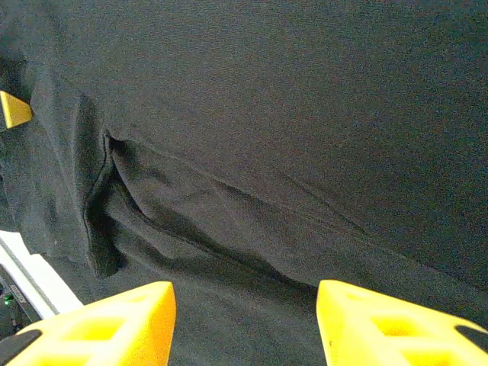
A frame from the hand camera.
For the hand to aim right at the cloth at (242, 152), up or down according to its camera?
up

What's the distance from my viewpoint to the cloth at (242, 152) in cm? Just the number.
15.5

